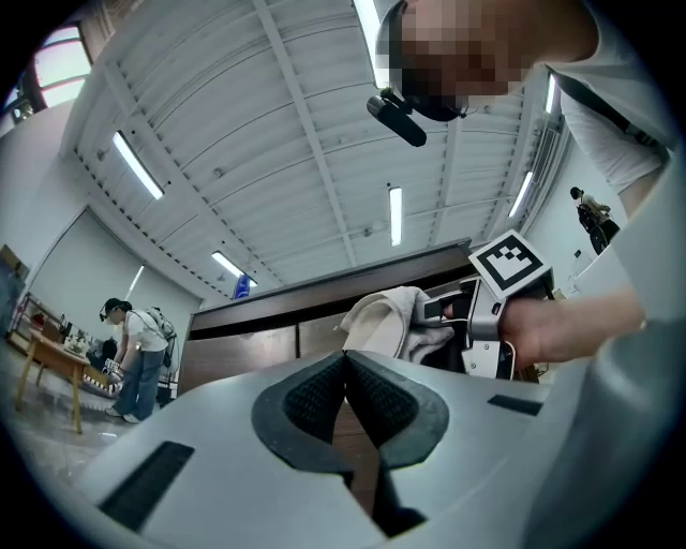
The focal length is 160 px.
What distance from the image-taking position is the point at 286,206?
2.547 m

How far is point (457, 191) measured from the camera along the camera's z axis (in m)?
2.711

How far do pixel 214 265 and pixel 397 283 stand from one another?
4.374 meters

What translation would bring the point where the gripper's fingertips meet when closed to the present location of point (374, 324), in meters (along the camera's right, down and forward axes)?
(0.038, 0.026, 0.123)

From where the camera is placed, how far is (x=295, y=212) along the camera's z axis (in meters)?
2.673

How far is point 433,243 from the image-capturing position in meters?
3.718

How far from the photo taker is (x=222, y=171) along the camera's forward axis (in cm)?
181.8

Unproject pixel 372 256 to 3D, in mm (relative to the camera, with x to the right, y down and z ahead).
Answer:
(720, -366, 3977)

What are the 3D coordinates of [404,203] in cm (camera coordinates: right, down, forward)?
(117.0, -131.1, 285.7)

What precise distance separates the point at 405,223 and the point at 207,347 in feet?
11.803

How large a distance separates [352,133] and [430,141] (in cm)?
125.1

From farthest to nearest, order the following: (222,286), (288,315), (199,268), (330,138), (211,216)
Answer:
(222,286) > (199,268) > (211,216) > (330,138) > (288,315)

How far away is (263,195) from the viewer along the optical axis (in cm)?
229.9

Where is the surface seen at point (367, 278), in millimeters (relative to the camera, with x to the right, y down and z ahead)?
(46, 13, 314)

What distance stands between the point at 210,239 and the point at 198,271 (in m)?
1.377

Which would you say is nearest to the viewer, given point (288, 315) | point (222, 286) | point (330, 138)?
point (288, 315)

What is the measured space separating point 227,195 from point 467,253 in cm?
305.8

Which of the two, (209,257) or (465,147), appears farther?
(209,257)

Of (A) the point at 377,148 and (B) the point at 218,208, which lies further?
(B) the point at 218,208

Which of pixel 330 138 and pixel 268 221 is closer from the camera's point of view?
pixel 330 138

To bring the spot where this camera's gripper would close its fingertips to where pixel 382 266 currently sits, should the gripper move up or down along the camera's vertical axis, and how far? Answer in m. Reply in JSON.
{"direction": "up", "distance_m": 0.063}

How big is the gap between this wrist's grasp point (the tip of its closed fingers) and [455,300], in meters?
0.146

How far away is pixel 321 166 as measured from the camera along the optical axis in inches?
76.38

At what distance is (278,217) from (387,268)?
111.78 inches

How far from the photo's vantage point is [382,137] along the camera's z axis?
6.164ft

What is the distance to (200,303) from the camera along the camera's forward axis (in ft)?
11.848

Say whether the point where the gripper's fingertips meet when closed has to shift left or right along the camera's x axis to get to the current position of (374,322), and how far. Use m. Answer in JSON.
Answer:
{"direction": "right", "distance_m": 0.038}
